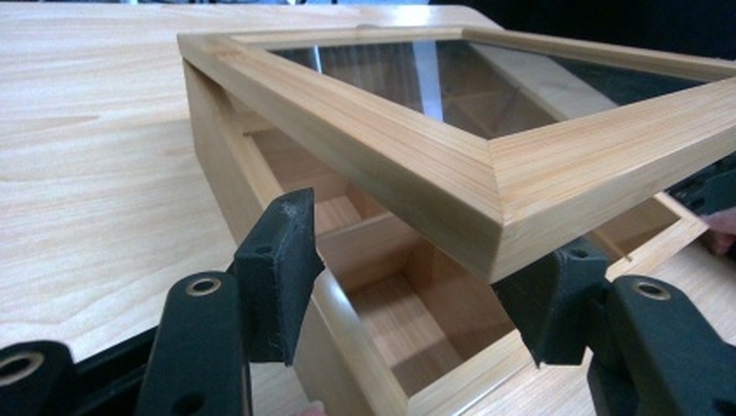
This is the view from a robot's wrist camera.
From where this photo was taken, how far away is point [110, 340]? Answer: 17.6 cm
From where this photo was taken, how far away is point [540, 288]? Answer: 7.7 cm
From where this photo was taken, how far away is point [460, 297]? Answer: 18.6 cm
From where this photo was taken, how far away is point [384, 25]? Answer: 49.8 cm
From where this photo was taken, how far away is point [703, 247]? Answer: 32.0 cm
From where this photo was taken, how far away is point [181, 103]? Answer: 30.4 cm
